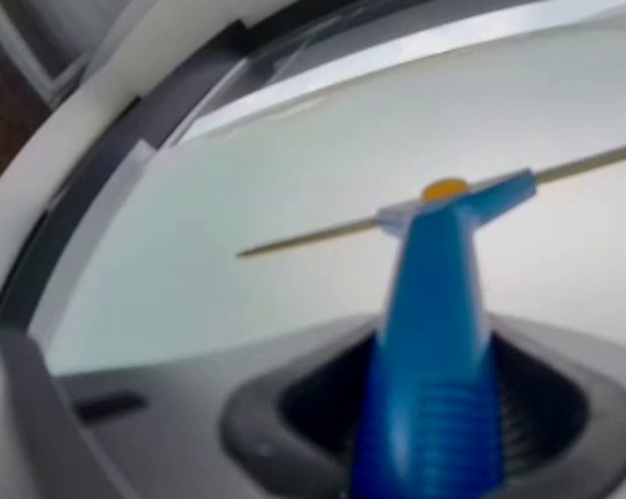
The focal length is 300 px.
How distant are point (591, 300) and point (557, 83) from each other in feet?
0.575

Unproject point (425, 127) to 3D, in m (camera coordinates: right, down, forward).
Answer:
(0.088, -0.100, 0.217)

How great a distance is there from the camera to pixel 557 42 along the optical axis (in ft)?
0.533

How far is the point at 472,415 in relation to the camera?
6.7 cm

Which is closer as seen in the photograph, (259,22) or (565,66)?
(565,66)

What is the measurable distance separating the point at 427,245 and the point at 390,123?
0.191 m

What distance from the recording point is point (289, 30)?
825 mm

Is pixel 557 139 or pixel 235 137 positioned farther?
pixel 235 137

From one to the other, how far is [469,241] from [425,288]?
0.024m

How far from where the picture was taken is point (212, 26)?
0.989 metres

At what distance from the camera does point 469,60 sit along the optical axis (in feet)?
0.741

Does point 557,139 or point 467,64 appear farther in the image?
point 467,64

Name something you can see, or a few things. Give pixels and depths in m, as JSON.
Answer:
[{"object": "blue handle", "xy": [431, 348], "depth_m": 0.076}]

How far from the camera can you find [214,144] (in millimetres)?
510

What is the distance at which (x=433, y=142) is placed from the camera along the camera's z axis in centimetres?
20.3

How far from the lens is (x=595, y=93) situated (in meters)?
0.123

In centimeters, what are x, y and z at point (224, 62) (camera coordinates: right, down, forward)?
(-32.6, -57.0, 87.7)

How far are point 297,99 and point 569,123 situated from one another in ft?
1.172
